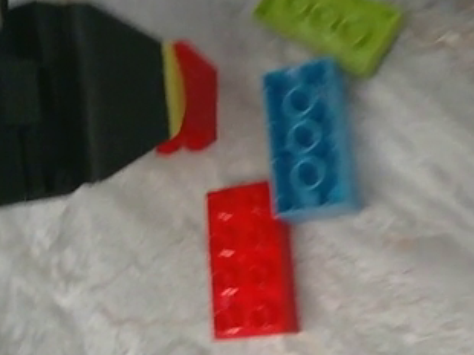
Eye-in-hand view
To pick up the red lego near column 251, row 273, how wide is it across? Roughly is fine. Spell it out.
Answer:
thirty-five millimetres
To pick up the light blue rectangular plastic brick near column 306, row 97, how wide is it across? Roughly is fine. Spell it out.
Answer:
thirty-four millimetres
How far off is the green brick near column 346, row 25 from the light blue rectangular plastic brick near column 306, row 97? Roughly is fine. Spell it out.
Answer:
thirty-nine millimetres
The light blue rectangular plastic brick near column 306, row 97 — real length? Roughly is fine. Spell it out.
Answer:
sixty-five millimetres
